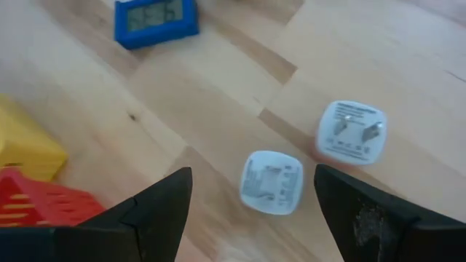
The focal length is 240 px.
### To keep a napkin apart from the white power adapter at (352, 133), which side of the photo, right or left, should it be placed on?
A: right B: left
B

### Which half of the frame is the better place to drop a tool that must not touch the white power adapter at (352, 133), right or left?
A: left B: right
A

